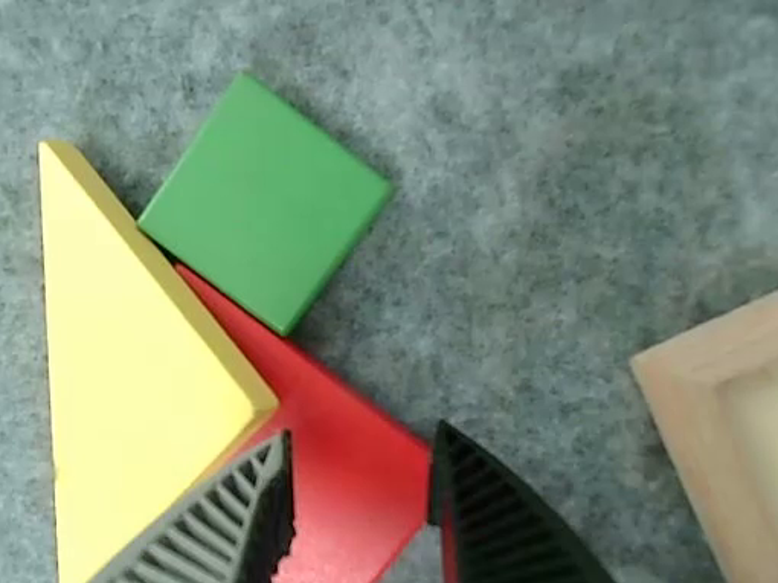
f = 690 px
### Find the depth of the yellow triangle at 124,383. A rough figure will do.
13 centimetres

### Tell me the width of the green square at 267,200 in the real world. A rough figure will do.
4 centimetres

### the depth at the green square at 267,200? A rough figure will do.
13 centimetres

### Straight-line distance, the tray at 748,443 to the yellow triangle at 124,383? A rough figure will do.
12 centimetres

